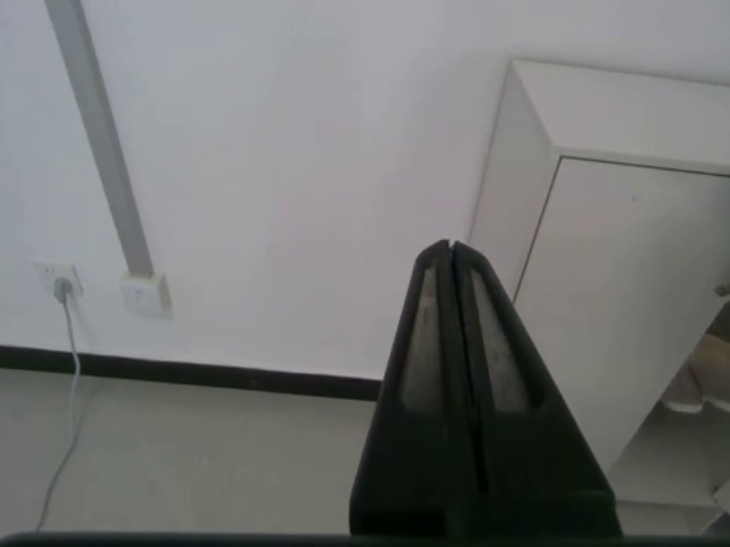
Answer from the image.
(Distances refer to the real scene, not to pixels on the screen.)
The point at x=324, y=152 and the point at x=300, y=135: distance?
0.041m
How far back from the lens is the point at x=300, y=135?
0.722m
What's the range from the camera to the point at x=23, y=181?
0.819m
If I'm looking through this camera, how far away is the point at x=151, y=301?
0.925m
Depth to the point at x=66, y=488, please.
0.943m
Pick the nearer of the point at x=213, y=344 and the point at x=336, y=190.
The point at x=336, y=190
